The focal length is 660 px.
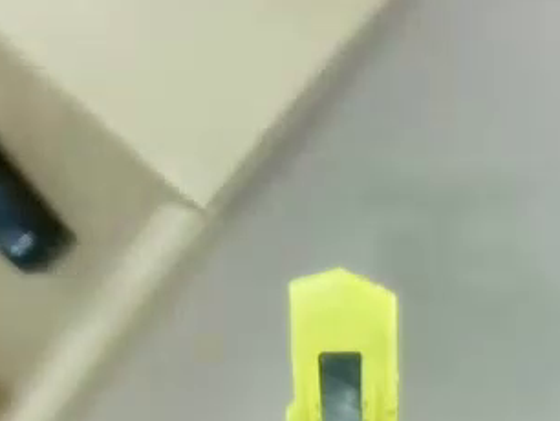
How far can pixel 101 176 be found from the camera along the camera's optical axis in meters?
0.390

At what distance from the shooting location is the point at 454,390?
1.276ft

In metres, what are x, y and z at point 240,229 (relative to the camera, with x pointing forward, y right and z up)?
(0.389, -0.023, -0.011)

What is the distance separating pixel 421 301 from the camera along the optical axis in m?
0.388

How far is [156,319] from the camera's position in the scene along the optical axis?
1.283 feet

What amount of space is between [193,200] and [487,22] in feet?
0.707

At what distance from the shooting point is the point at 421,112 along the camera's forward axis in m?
0.386

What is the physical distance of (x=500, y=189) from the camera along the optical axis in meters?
0.386

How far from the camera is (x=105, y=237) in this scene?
39.1cm

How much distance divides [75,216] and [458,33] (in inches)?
10.08

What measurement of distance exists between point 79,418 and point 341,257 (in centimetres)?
19.4

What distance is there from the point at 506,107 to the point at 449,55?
0.153 ft

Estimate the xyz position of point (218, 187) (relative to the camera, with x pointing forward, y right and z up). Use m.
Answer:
(0.304, -0.028, 0.011)

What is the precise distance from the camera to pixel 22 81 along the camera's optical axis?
0.391 metres

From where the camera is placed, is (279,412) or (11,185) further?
(279,412)

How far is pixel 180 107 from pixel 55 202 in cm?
13.2

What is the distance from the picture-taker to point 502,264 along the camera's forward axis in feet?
1.268

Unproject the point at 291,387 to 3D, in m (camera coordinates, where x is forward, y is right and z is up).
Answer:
(0.391, 0.006, -0.107)

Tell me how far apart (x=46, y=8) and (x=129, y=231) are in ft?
0.472

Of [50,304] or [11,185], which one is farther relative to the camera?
[50,304]

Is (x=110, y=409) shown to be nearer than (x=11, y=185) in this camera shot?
No
